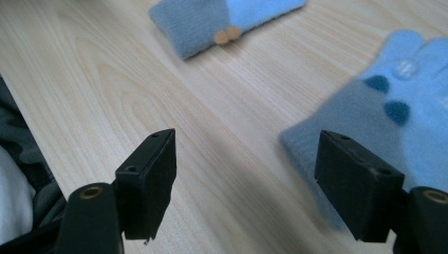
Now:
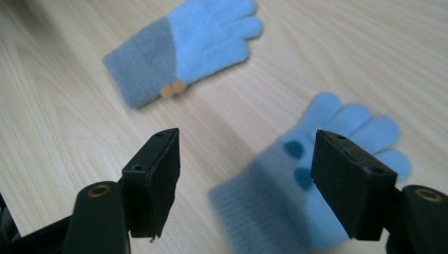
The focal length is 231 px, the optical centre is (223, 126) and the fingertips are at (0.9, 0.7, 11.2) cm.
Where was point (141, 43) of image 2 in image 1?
out of view
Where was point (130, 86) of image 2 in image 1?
[181, 32]
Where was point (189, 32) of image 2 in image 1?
out of view
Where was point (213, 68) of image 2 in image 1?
[270, 14]
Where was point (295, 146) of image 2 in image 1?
[379, 79]
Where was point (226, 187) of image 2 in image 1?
[303, 127]
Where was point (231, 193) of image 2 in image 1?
[311, 131]
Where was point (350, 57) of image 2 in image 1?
out of view
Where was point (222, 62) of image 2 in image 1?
[278, 8]
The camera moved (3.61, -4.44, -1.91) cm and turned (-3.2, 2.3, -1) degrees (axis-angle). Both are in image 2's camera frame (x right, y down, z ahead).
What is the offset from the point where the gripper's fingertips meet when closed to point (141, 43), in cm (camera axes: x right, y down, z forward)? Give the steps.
Match in image 1: out of view, so can't triangulate
Depth ≈ 18.5 cm
Right of the camera = (x - centre x) × depth / focal length = (141 - 223) × 18.5 / 231 = -6.6 cm
Down from the camera = (y - centre y) × depth / focal length = (43 - 126) × 18.5 / 231 = -6.6 cm
From the fingertips = (right, down, depth) - fingertips = (-6.6, -6.6, 18.5) - (0.9, 0.7, 11.2) = (-7.5, -7.3, 7.3) cm
Between the fingers? no
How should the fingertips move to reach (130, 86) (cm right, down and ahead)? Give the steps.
Match in image 1: (181, 32)
Lens distortion: small
Corrected for the turn = (181, 32) rotated by (3.2, -2.3, 1) degrees = (172, 15)
Parallax in y = 15 - 86 = -71 px
Pixels from centre = 15 - 126 = -111 px
Depth = (focal length × move down - pixels from centre × move ahead) / parallax = (231 × (-4.44) - (-111) × (-1.91)) / (-71) = (-1025.64 - 212.01) / (-71) = -1237.65 / (-71) = 17.4 cm
Right of the camera = (x - centre x) × depth / focal length = (130 - 223) × 17.4 / 231 = -7.0 cm
Down from the camera = (y - centre y) × depth / focal length = (86 - 126) × 17.4 / 231 = -3.0 cm
From the fingertips = (right, down, depth) - fingertips = (-7.0, -3.0, 17.4) - (0.9, 0.7, 11.2) = (-7.9, -3.7, 6.2) cm
Between the fingers? no
